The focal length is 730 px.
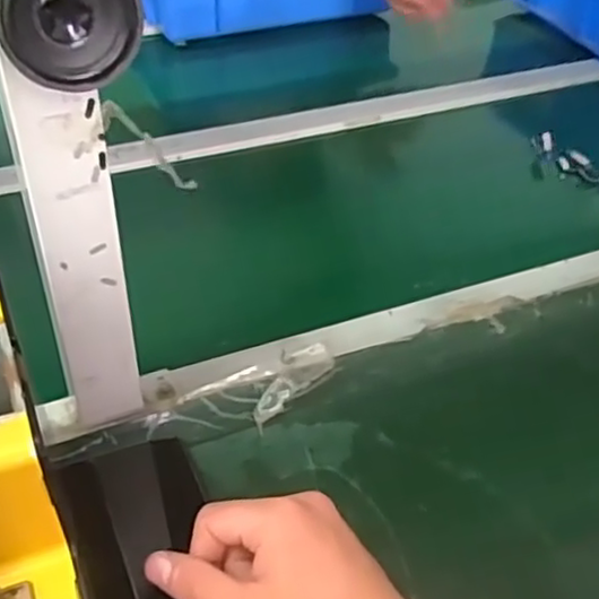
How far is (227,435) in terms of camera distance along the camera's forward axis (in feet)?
1.519

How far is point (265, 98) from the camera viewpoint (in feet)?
3.690

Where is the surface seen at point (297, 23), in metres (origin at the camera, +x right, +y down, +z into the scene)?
(-0.003, -0.372, 1.049)

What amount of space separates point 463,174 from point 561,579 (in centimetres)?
91.8

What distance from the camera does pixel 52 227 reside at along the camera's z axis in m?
0.367

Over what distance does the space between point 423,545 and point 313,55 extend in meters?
0.859

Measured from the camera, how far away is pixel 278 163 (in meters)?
1.257

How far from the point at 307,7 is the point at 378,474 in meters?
0.769

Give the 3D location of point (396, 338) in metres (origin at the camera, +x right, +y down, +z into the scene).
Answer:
(0.070, 0.030, 0.535)

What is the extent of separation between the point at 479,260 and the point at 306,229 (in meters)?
0.305

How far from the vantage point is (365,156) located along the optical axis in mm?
1258

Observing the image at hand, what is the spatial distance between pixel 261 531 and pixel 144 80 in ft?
2.707

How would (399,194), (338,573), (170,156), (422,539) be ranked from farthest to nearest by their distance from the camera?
(399,194), (170,156), (422,539), (338,573)

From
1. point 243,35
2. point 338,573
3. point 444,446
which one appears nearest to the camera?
point 338,573

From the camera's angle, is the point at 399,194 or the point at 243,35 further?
the point at 399,194

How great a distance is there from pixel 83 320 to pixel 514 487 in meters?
0.273

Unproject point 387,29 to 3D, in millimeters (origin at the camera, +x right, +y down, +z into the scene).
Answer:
(128, -389, 1126)

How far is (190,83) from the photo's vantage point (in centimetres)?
106.0

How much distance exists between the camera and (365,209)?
1302 mm

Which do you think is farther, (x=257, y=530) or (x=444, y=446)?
(x=444, y=446)

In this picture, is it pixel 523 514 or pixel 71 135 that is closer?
pixel 71 135

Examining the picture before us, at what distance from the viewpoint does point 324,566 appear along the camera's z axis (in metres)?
0.319

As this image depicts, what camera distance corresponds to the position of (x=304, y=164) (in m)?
1.270
